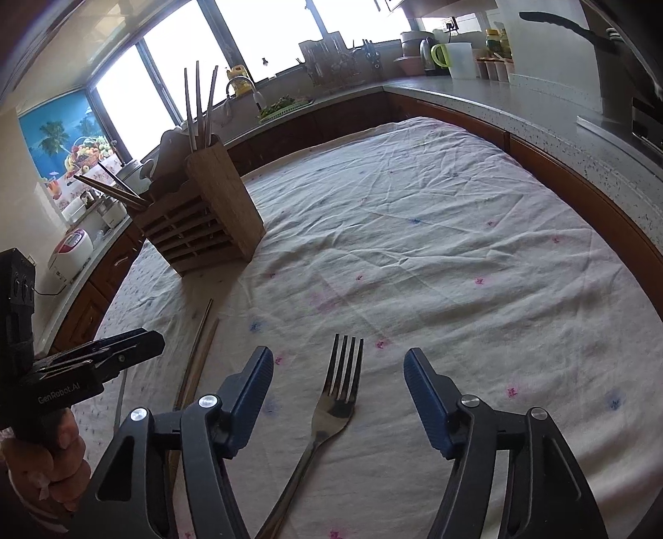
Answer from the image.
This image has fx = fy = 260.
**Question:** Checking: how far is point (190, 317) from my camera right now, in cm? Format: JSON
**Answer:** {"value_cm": 25.1}

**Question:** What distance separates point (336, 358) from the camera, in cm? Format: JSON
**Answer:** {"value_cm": 16.2}

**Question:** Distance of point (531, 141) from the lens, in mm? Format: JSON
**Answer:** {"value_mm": 224}

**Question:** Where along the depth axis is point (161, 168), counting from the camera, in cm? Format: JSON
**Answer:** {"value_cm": 26.2}

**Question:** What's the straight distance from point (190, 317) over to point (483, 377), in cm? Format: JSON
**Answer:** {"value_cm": 28.0}

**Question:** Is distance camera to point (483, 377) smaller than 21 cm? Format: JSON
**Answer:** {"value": true}

